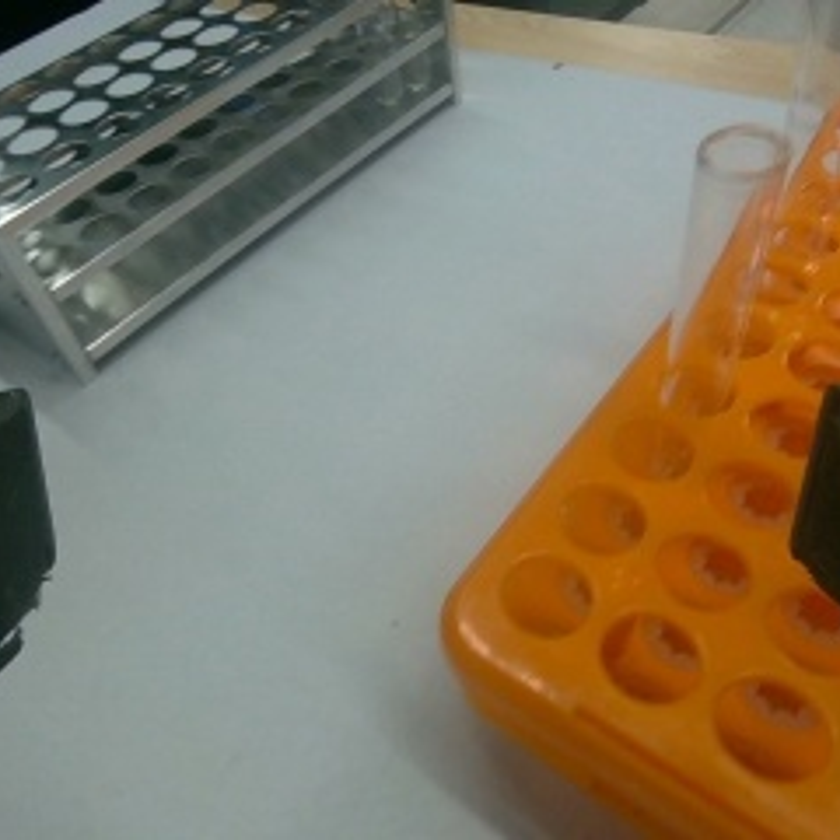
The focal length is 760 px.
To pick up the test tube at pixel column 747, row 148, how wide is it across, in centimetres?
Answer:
1.4
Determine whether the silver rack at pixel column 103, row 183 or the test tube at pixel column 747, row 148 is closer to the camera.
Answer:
test tube
